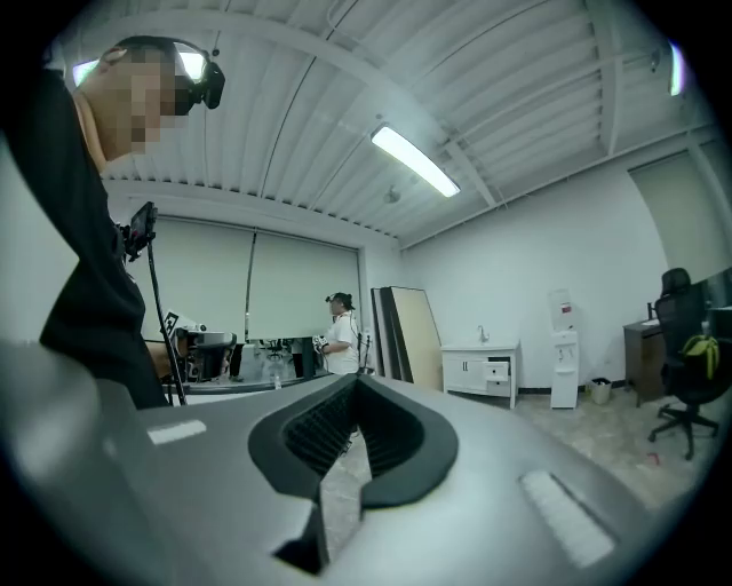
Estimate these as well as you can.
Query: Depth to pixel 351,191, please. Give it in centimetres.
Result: 217.7 cm
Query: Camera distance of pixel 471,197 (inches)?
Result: 89.3 in
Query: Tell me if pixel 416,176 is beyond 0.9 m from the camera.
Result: yes
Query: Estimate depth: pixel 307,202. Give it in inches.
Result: 90.3 in
